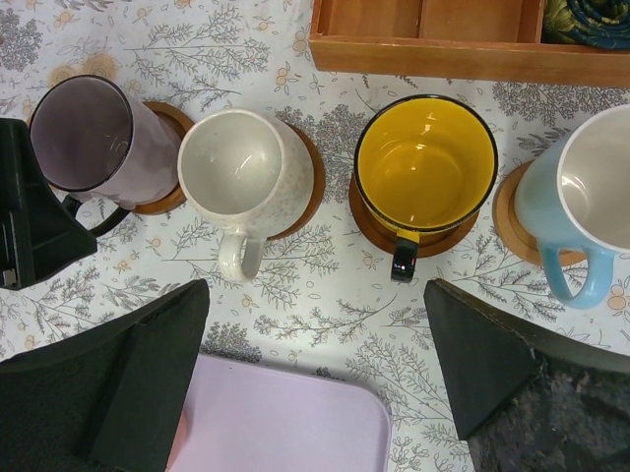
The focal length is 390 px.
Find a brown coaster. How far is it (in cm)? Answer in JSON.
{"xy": [162, 203], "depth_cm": 35.9}
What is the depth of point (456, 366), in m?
0.12
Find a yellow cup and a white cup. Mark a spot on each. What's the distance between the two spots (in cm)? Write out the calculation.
Yellow cup: at (424, 162), depth ~ 32.3 cm
White cup: at (241, 162), depth ~ 33.6 cm
Difference across the image ~ 15.6 cm
Depth difference = 33.6 - 32.3 = 1.3 cm
Distance = sqrt(difference across the image**2 + depth difference**2) = sqrt(15.6**2 + 1.3**2) = 15.7 cm
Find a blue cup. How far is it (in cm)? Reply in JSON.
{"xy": [591, 197], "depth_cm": 29.6}
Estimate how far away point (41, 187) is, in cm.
23.8
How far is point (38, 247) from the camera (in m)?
0.25
